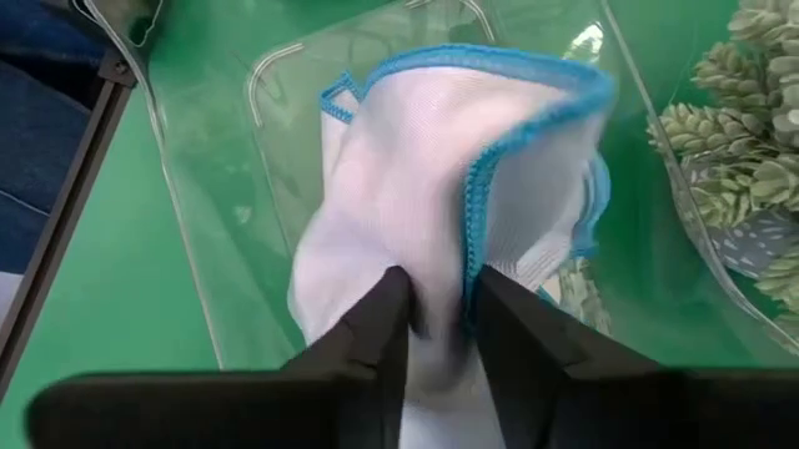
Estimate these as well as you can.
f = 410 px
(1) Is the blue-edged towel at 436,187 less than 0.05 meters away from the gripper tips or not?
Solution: yes
